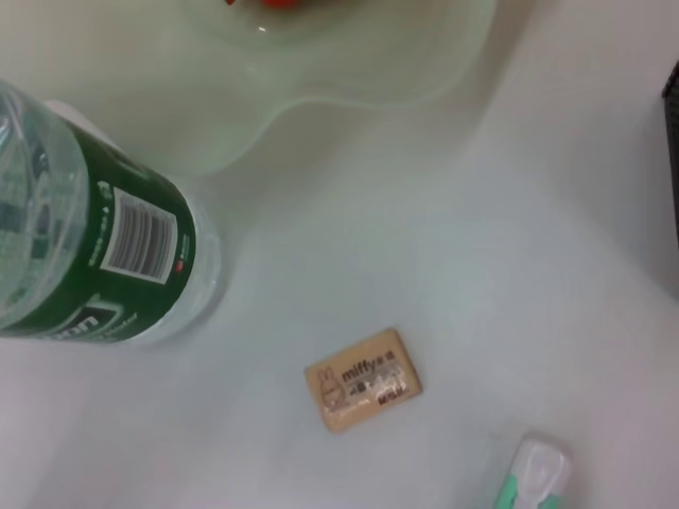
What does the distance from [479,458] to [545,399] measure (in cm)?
2.7

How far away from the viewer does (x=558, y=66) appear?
0.698 ft

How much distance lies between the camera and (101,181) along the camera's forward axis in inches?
6.09

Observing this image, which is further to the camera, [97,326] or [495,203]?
[495,203]

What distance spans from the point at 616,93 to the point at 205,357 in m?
0.16

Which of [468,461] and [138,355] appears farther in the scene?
[138,355]

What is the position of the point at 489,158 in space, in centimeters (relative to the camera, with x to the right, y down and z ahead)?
(4.7, -3.2, 21.2)

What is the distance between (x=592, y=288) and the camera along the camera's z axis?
7.78 inches

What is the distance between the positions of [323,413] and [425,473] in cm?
3.7

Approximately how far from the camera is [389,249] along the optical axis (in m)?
0.21

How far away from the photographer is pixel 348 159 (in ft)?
0.73

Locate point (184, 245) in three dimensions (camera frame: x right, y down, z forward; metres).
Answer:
(-0.048, -0.003, 0.190)

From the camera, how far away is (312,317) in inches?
8.47

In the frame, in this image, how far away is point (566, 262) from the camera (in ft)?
0.66

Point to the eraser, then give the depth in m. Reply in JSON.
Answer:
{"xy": [364, 380], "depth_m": 0.197}

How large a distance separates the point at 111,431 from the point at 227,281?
0.07 metres

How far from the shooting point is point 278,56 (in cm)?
23.5

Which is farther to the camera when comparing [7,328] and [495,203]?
[495,203]
